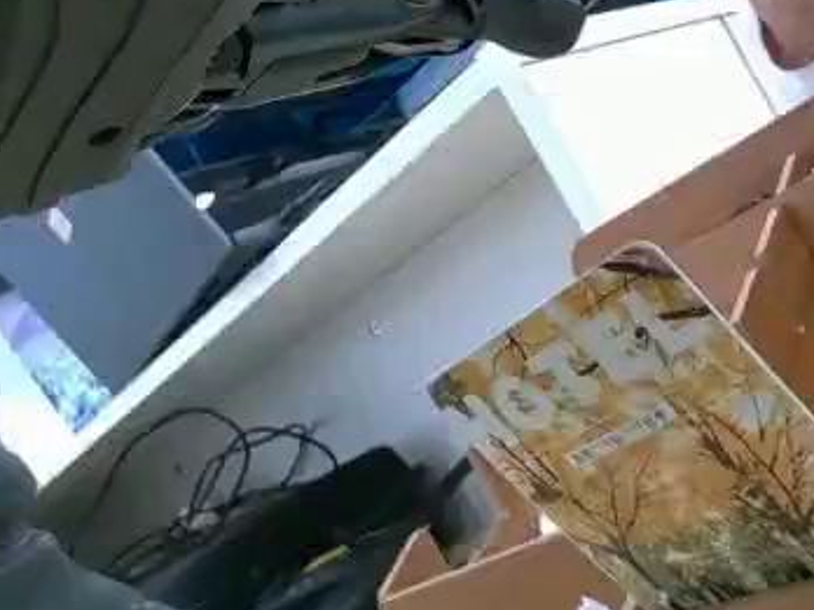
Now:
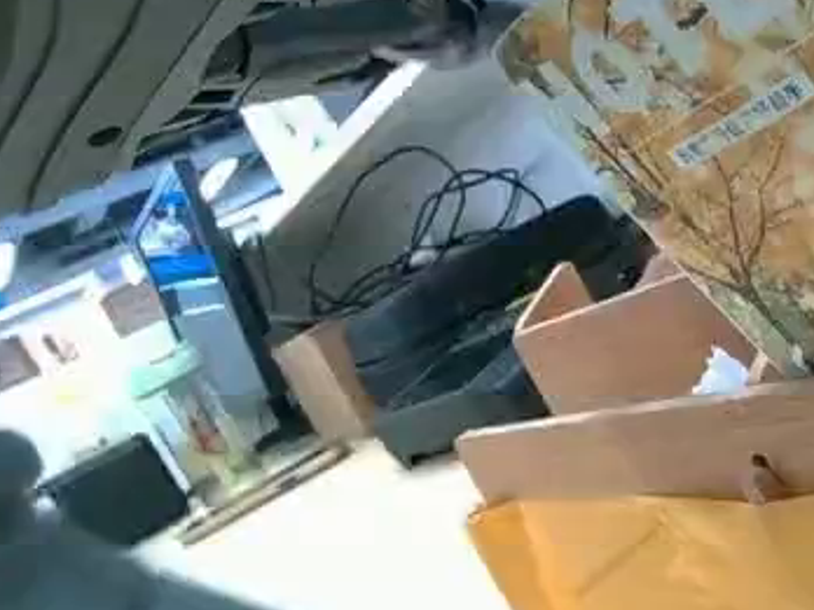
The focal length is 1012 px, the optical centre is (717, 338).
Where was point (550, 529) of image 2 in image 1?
out of view
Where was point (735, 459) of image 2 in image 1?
out of view
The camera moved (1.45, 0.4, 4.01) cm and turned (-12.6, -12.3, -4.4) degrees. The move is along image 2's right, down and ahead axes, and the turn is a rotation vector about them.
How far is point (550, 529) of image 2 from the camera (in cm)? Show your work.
Same point in image 1: out of view, so can't triangulate
Estimated depth ≈ 19.6 cm
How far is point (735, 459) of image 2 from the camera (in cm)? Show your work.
Same point in image 1: out of view, so can't triangulate
Estimated depth ≈ 14.3 cm
